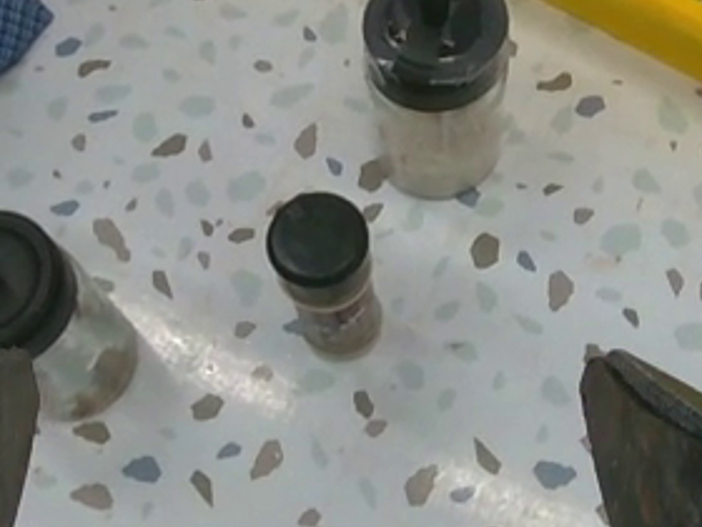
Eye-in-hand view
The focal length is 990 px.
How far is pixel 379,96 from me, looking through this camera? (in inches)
17.1 inches
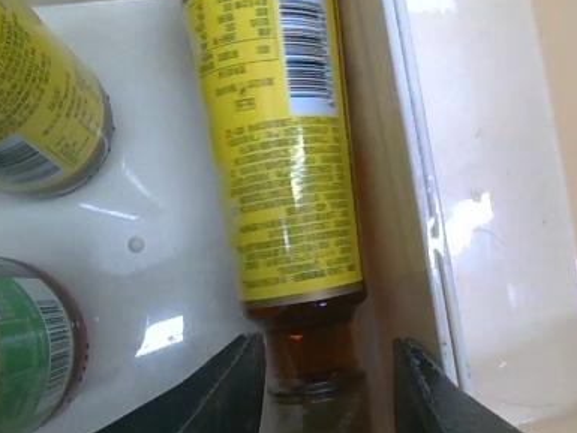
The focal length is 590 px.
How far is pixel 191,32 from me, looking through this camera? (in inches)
6.5 inches
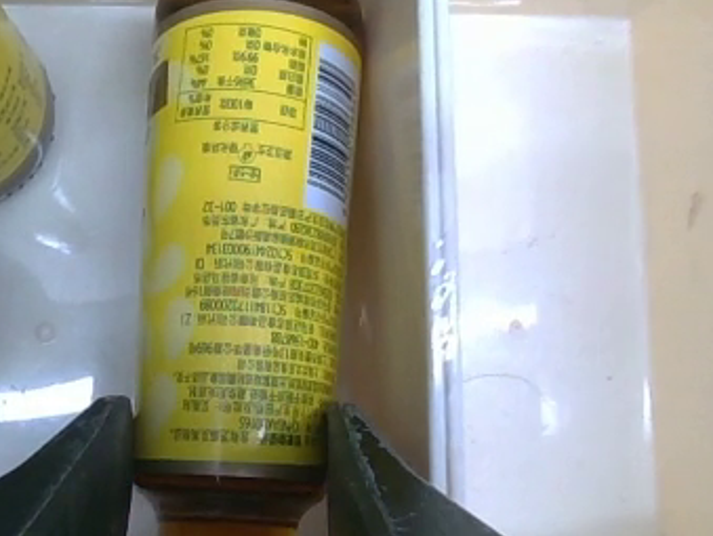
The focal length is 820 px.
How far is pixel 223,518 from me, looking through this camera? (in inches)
5.1 inches
